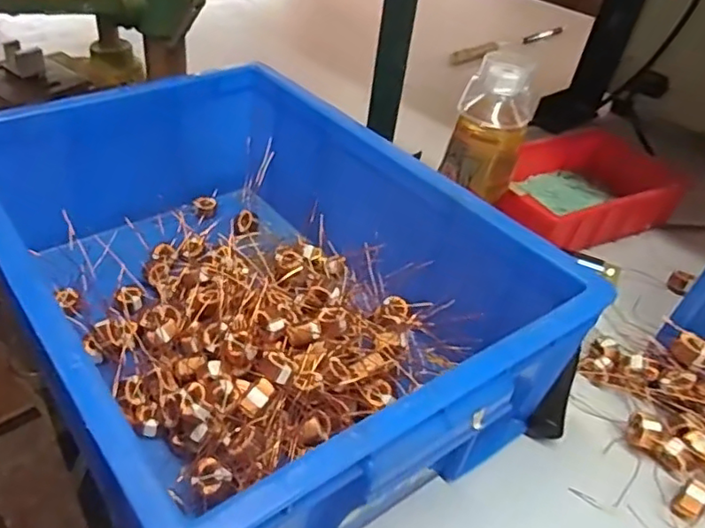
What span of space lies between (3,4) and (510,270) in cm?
47.3

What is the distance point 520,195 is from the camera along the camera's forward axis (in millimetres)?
617

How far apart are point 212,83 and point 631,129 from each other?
0.57m

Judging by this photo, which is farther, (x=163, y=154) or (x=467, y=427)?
(x=163, y=154)

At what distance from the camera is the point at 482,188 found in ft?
1.91

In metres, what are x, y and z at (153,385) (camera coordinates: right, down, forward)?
(-0.142, 0.086, 0.402)

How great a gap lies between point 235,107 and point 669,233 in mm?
473

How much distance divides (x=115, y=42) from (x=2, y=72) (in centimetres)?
16.7

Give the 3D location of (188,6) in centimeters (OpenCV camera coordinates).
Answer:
(-17.0, -26.5, 58.7)

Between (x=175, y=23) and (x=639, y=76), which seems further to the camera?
(x=639, y=76)

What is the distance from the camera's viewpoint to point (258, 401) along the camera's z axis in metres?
0.37

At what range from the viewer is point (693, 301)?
19.32 inches

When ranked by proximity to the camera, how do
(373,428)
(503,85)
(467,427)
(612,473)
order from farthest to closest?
(503,85)
(612,473)
(467,427)
(373,428)

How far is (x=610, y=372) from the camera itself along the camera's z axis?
1.682ft

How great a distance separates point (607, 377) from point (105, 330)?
40.4cm

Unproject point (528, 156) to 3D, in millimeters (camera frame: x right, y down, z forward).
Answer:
(200, -126, 722)

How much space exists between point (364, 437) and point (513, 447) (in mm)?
230

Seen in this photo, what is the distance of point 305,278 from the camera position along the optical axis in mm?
516

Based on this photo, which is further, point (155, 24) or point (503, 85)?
point (155, 24)

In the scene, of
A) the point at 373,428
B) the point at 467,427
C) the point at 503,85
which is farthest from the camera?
the point at 503,85

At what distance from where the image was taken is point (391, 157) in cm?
48.6

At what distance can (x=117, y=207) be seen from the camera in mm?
565

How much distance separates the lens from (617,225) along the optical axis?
659 millimetres
